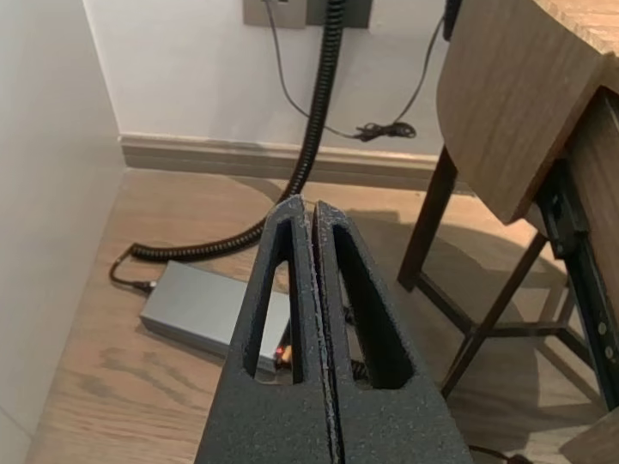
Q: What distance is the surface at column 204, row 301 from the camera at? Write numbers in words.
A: seven hundred fifty-six millimetres
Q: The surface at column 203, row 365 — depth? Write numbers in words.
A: seven hundred fifty-five millimetres
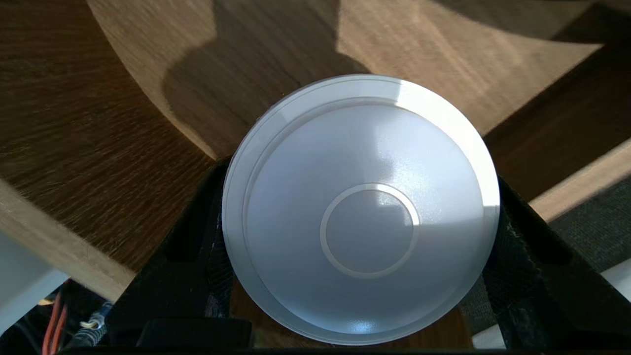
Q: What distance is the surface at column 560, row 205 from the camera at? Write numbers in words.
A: one hundred thirty-seven millimetres
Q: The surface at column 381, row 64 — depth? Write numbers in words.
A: one hundred seventy-seven millimetres
